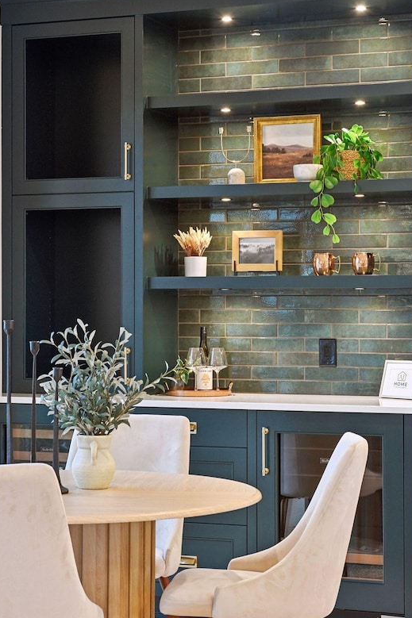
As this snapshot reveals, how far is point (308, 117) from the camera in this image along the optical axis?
4439 mm

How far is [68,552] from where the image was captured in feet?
7.56

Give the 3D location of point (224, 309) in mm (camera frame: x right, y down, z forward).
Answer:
(85, 0, 4723)

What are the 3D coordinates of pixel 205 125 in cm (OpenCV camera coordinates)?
(0, -85, 475)

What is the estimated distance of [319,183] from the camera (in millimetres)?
4176

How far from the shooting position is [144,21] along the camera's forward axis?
4.38 meters

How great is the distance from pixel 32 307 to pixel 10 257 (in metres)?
0.25

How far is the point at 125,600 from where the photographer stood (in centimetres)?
263

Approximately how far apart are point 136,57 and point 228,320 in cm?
124

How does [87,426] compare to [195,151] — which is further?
[195,151]

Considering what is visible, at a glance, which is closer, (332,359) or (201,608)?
(201,608)

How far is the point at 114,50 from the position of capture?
15.7ft

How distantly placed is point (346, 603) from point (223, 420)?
34.1 inches

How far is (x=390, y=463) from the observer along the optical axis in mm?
3908

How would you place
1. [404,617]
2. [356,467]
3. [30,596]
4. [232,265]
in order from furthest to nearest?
[232,265] > [404,617] > [356,467] > [30,596]

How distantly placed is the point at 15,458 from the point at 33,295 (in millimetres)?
755

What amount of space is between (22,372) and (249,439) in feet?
3.74

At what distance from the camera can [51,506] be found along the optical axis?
7.38 feet

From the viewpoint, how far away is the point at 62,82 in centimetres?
488

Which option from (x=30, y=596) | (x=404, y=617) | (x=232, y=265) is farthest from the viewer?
(x=232, y=265)

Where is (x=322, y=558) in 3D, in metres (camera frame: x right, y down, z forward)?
(0.31, 0.67, 2.71)

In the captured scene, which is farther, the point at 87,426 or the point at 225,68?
the point at 225,68

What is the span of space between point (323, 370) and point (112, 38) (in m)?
1.75
